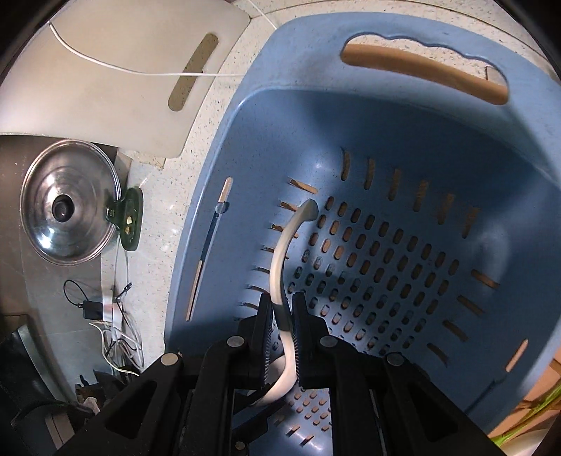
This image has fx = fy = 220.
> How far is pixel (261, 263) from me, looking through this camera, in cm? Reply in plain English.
The z-distance from the camera to pixel (261, 263) is 16.5 cm.
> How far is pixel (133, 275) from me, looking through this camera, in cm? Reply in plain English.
The z-distance from the camera to pixel (133, 275) is 38.3 cm.
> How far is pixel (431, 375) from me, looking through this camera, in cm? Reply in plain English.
The z-distance from the camera to pixel (431, 375) is 9.2 cm.
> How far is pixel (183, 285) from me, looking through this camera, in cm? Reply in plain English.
The z-distance from the camera to pixel (183, 285) is 12.4 cm.
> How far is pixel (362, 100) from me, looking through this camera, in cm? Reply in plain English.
The z-distance from the camera to pixel (362, 100) is 6.3 cm.
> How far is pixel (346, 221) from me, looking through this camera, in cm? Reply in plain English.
The z-distance from the camera to pixel (346, 221) is 13.6 cm.
